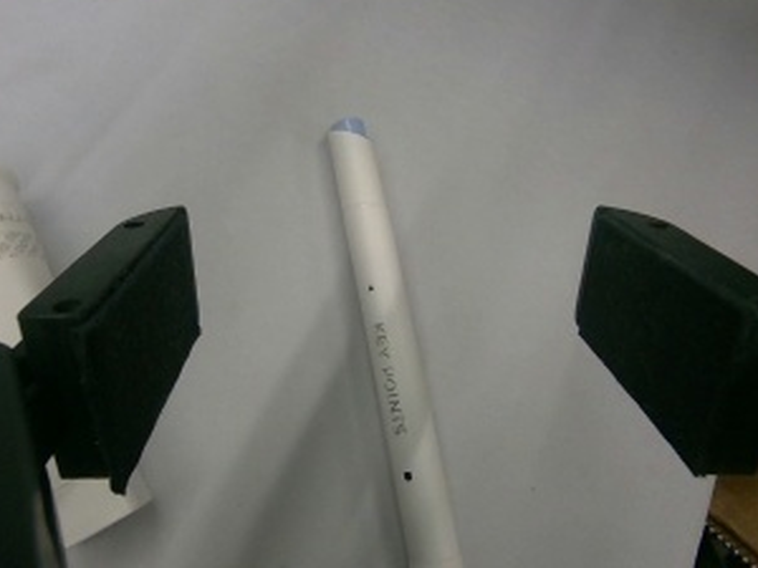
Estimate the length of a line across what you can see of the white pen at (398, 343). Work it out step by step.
Actual span: about 1.3 cm
Edge pixels: (369, 349), (416, 340)
Span in pixels = sqrt((416 - 369)^2 + (349 - 340)^2) = 48 px
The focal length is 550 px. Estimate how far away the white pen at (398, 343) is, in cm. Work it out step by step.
Distance = focal length * actual span / span in pixels = 550 * 1.3 / 48 = 14.9 cm
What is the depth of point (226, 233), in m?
0.157
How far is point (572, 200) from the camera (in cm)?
17.6
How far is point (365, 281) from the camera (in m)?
0.152
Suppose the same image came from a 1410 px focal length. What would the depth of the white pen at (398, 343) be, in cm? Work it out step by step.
Distance = focal length * actual span / span in pixels = 1410 * 1.3 / 48 = 38.2 cm
